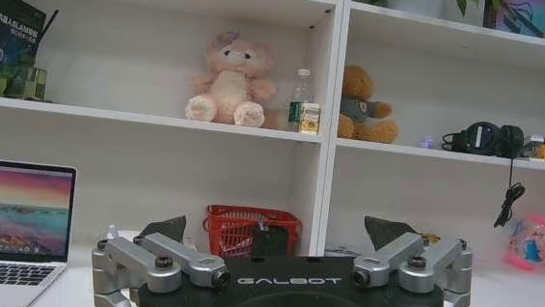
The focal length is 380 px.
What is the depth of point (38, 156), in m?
1.05
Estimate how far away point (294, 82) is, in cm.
116.1
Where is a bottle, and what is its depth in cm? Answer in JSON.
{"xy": [302, 96], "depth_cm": 102.3}
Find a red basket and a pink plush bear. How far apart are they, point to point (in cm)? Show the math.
Red basket: pixel (229, 225), depth ≈ 94.4 cm
Pink plush bear: pixel (231, 93), depth ≈ 99.3 cm
Offset in the image plane ≈ 33.6 cm
Depth offset = 99.3 - 94.4 = 4.9 cm
Straight-line distance = sqrt(offset in the image plane^2 + depth offset^2) = sqrt(33.6^2 + 4.9^2) = 34.0 cm
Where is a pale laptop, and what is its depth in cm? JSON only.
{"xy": [13, 207], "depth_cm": 76.9}
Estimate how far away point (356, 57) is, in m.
1.20
